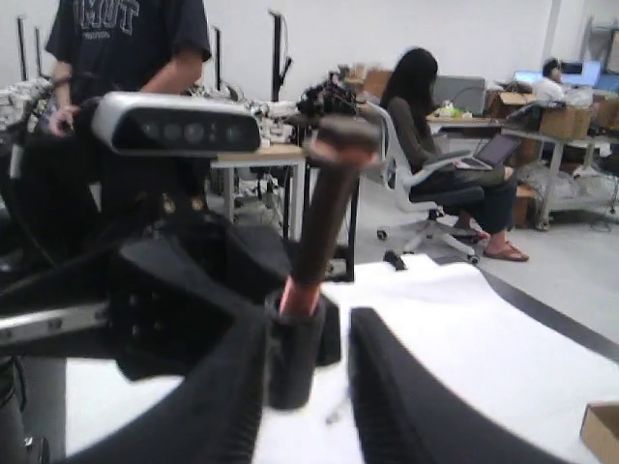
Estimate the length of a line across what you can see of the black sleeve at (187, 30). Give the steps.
Actual size: about 10.3 cm
Opposite edges: (167, 34), (207, 28)
Apparent size = sqrt((207 - 167)^2 + (34 - 28)^2) = 40 px
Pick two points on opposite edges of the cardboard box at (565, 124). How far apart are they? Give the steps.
Actual size: about 22.1 cm
Opposite edges: (565, 107), (565, 139)
Apparent size = 139 - 107 = 32 px
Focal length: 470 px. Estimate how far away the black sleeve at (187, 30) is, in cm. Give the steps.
Depth = focal length * actual size / apparent size = 470 * 10.3 / 40 = 121.0 cm
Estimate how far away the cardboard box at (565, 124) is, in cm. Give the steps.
Depth = focal length * actual size / apparent size = 470 * 22.1 / 32 = 324.6 cm
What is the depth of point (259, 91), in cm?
413.4
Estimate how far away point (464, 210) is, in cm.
288.3
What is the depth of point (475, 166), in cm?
271.5
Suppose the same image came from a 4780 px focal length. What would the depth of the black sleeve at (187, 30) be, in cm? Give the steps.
Depth = focal length * actual size / apparent size = 4780 * 10.3 / 40 = 1230.8 cm
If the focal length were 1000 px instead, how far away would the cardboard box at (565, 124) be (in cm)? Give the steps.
Depth = focal length * actual size / apparent size = 1000 * 22.1 / 32 = 690.6 cm
